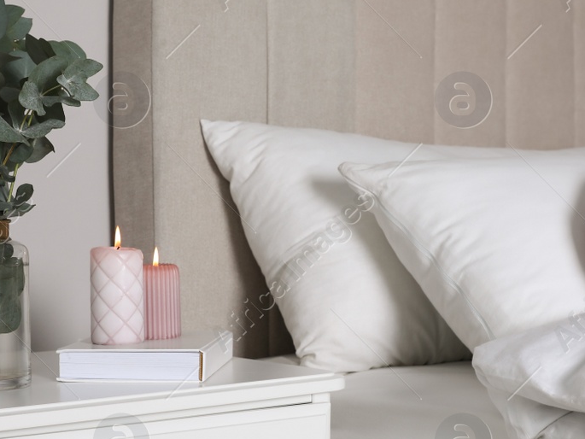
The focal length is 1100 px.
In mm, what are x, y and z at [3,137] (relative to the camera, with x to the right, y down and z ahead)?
(-299, -84, 1143)

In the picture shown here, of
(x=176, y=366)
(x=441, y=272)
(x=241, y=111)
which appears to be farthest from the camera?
(x=241, y=111)

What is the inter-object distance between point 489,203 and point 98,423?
628 millimetres

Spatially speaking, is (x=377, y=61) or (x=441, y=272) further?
(x=377, y=61)

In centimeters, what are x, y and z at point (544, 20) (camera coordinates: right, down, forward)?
(46, -36, 204)

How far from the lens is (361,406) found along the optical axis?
1405 millimetres

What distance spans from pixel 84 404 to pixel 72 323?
0.58 metres

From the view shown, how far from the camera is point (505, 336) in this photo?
4.14ft

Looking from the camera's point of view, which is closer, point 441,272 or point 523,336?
point 523,336

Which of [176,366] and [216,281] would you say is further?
[216,281]

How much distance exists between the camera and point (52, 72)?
45.4 inches

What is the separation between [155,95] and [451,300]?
1.70 feet

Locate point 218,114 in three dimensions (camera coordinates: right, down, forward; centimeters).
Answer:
(-11, -16, 165)

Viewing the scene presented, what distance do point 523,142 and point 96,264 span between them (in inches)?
40.7

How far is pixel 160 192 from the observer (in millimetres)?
1583

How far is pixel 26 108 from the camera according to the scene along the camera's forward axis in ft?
3.74

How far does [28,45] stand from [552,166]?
0.73 m

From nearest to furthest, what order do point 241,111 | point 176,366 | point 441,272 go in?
1. point 176,366
2. point 441,272
3. point 241,111

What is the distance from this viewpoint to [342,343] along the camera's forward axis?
152 cm

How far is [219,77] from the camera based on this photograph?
1652mm

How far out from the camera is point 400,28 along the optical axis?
1847 millimetres

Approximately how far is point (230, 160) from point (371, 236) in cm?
23

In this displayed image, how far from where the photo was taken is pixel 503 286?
136 centimetres
